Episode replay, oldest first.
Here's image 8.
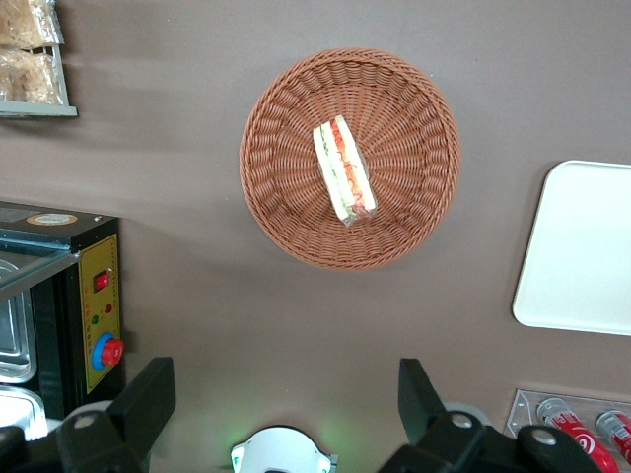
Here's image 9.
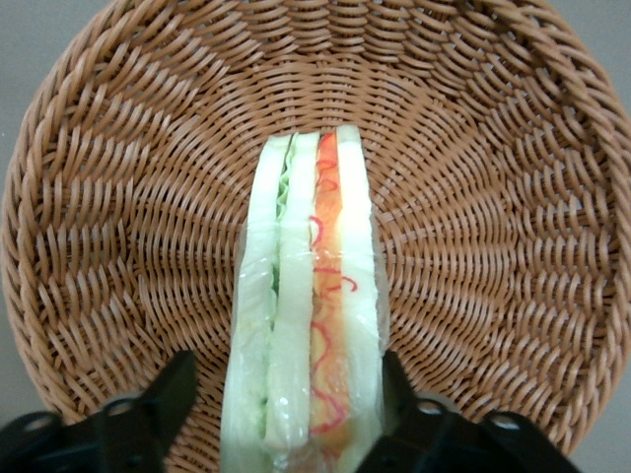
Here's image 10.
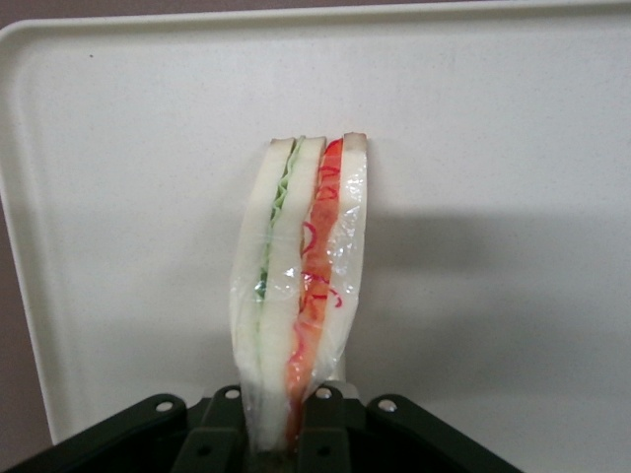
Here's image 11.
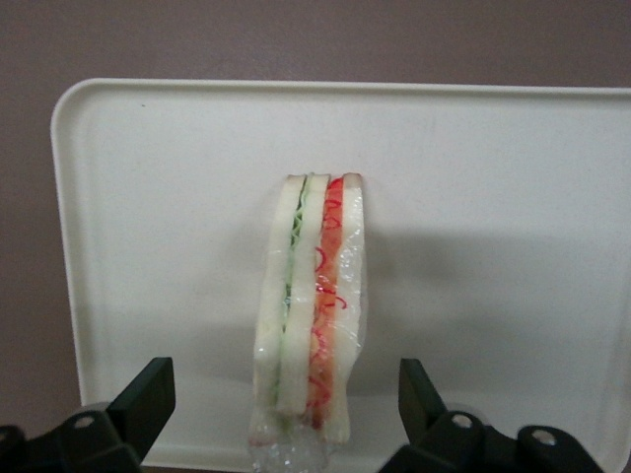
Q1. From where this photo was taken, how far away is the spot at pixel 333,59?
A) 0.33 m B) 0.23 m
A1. B

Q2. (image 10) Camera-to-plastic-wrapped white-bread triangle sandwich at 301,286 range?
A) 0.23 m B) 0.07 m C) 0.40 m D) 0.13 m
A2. D

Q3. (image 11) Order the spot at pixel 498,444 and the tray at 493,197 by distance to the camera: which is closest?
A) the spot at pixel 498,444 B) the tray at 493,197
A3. A

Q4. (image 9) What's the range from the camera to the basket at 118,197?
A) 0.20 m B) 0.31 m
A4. A

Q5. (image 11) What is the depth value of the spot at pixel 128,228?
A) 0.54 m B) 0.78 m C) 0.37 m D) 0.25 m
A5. D

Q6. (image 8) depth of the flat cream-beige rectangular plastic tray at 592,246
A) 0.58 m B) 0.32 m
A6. A

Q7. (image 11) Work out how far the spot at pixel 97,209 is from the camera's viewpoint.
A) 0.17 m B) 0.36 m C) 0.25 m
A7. C

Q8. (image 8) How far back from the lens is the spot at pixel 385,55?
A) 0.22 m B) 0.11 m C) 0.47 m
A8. C

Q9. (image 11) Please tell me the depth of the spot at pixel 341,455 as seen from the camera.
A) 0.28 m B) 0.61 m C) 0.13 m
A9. A

